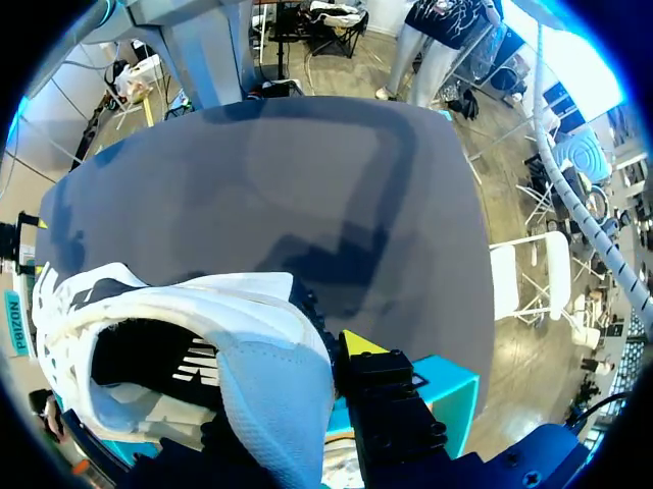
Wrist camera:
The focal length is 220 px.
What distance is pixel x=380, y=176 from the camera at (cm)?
42.9 cm.
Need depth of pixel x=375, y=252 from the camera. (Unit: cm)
40.5 cm.
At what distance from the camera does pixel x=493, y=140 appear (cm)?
161.3 cm.
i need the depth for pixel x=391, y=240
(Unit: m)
0.413 m.
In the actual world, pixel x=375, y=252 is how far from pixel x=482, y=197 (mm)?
1672 mm.
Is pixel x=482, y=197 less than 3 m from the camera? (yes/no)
Yes.
